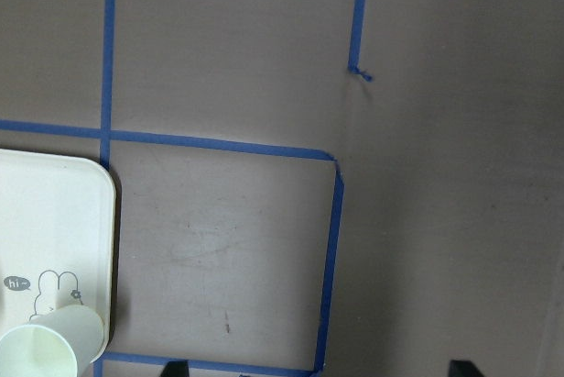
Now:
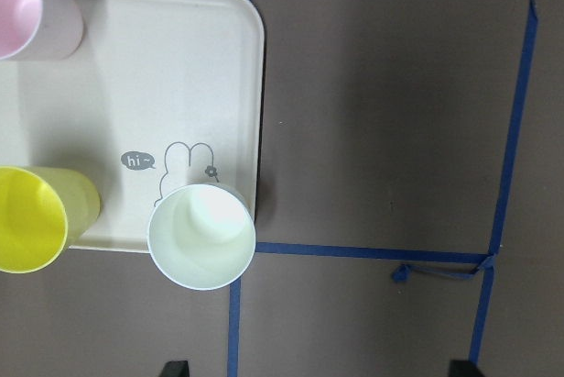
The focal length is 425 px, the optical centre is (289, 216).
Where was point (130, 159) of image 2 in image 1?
[11, 282]
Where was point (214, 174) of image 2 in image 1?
[78, 297]
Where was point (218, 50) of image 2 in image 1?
[81, 201]
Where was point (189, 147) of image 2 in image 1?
[58, 274]
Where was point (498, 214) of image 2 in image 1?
[320, 337]
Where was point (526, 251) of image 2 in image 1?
[347, 370]
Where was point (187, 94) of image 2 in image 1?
[56, 233]
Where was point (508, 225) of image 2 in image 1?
[329, 347]
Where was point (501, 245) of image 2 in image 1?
[324, 364]
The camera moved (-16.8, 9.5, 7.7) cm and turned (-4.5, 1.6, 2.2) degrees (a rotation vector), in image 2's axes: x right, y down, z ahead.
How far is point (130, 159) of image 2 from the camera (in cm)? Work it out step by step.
Match in image 1: (11, 282)
Lens distortion: small
Without the rotation = (11, 282) rotated by (4.5, -1.6, -2.2) degrees = (-1, 260)
Disparity in x = -1 - 130 = -131 px
Pixels from centre = -1 - 289 = -290 px
Depth = (focal length · move right - pixels from centre · move ahead) / disparity = (425 · (-16.8) - (-290) · 7.7) / (-131) = (-7140 - (-2233)) / (-131) = -4907 / (-131) = 37.5 cm
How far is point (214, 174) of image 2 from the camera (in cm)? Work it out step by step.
Match in image 1: (78, 297)
Lens distortion: small
Without the rotation = (78, 297) rotated by (4.5, -1.6, -2.2) degrees = (68, 272)
Disparity in x = 68 - 214 = -146 px
Pixels from centre = 68 - 289 = -221 px
Depth = (focal length · move right - pixels from centre · move ahead) / disparity = (425 · (-16.8) - (-221) · 7.7) / (-146) = (-7140 - (-1701.7)) / (-146) = -5438.3 / (-146) = 37.2 cm
